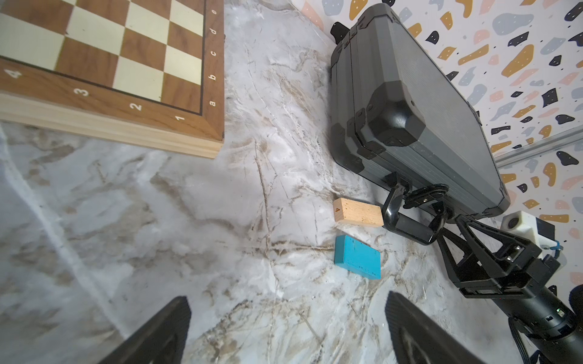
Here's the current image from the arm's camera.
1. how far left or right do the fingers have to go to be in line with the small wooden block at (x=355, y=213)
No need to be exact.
Maybe 8 centimeters to the right.
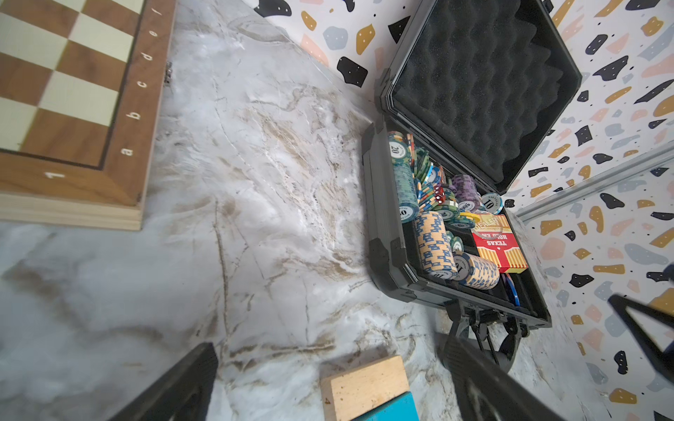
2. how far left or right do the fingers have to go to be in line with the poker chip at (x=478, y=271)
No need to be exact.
Maybe 17 centimeters to the right.
